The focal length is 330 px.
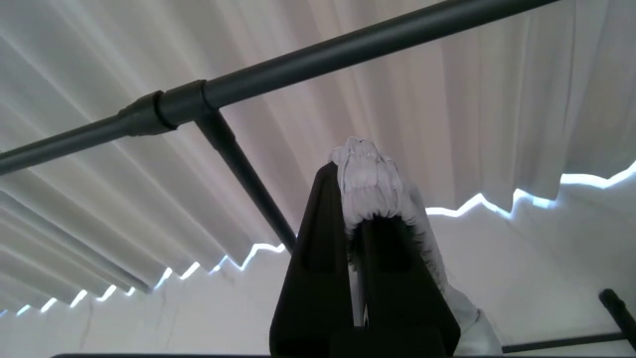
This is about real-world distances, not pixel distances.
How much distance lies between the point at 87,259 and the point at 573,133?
2.03m

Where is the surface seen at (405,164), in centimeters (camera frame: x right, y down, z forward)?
(34.1, -6.3, 122.2)

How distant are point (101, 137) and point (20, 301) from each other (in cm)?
207.7

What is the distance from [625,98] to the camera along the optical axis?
100.9 centimetres

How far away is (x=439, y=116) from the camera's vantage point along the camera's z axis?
106.6 centimetres

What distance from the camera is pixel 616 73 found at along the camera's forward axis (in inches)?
37.39

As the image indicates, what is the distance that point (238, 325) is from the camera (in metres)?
1.35

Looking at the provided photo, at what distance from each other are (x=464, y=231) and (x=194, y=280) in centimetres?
127.6

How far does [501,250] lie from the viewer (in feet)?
4.02

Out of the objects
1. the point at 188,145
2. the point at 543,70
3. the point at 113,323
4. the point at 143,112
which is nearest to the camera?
the point at 143,112

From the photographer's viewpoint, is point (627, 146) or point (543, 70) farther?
point (627, 146)

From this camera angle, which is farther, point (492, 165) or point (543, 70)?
point (492, 165)

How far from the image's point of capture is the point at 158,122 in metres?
0.28

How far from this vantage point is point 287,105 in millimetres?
1031

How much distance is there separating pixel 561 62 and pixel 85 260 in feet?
6.51

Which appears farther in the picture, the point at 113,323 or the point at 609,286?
the point at 113,323

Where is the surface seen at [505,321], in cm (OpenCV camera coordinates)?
(63.0, 46.9, 106.5)

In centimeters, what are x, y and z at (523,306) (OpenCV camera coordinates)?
(69.7, 42.4, 107.6)

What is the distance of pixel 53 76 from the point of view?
90.6 cm

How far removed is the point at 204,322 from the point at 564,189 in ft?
5.33

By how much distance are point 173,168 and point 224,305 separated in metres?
0.67

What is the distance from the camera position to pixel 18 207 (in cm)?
123.0

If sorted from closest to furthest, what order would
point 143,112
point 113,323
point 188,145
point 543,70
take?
point 143,112
point 543,70
point 188,145
point 113,323
